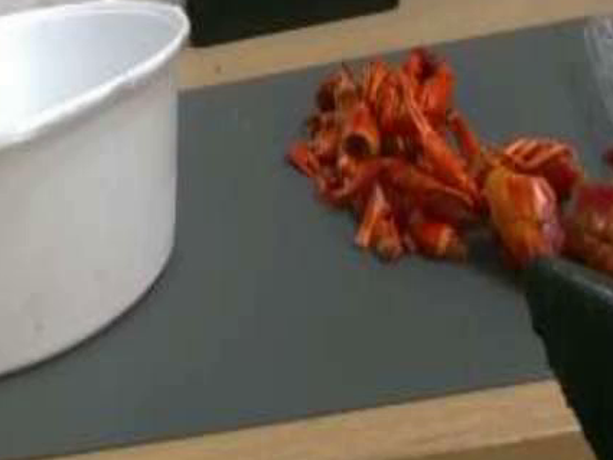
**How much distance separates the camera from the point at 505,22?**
67.8 centimeters

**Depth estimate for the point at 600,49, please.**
52.7 centimeters

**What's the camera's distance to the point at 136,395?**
27.8 centimeters

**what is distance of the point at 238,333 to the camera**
30.7 centimeters

